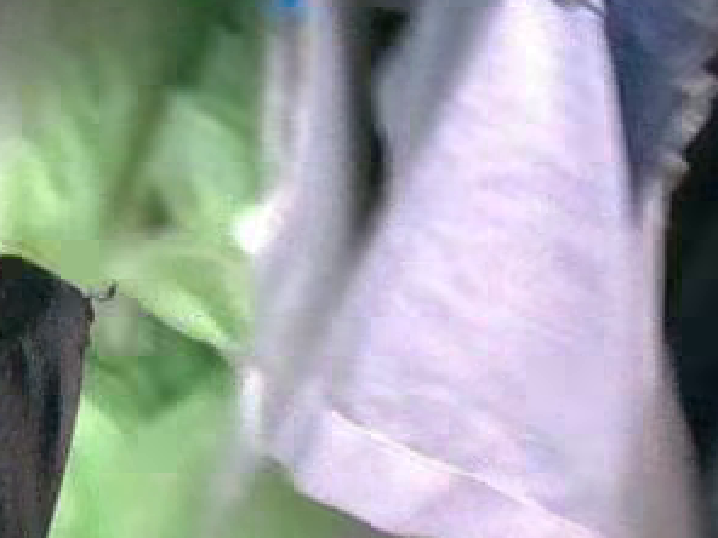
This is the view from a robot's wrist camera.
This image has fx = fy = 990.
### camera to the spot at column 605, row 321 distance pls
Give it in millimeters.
273

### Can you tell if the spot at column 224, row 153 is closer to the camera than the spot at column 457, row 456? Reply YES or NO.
NO

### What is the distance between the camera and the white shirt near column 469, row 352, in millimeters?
271

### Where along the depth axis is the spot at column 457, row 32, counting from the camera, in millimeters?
271

